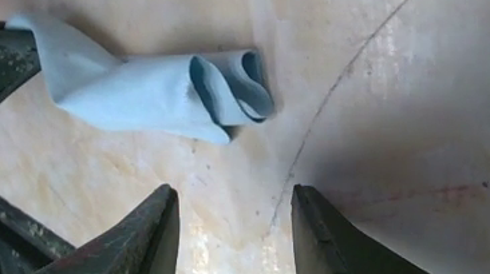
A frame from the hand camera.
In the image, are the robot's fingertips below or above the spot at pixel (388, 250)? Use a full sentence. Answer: The robot's fingertips appear above the spot at pixel (388, 250) in the image.
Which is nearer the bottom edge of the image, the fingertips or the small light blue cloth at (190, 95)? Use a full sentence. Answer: The fingertips are nearer the bottom of the image than the small light blue cloth at (190, 95).
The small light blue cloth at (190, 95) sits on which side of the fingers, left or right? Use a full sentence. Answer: Relative to the gripper, the small light blue cloth is on the left.
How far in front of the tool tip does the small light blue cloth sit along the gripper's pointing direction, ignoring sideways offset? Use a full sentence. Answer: The forward offset of the small light blue cloth from the gripper's fingertips along the gripper's pointing direction is 24 millimeters.
